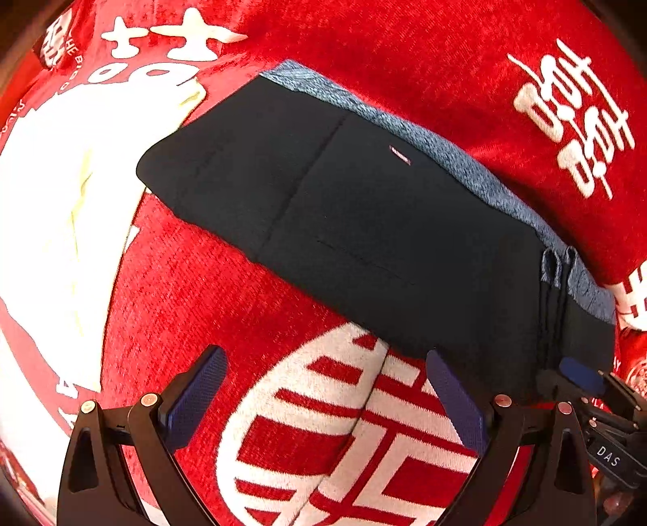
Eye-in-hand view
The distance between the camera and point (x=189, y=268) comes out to 15 centimetres.
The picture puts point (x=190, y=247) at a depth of 16 centimetres.
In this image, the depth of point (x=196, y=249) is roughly 16 centimetres.
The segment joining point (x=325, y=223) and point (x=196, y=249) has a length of 9 centimetres.
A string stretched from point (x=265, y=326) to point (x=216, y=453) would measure 11 centimetres.
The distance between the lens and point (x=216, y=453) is 13 centimetres.
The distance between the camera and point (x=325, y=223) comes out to 15 centimetres.
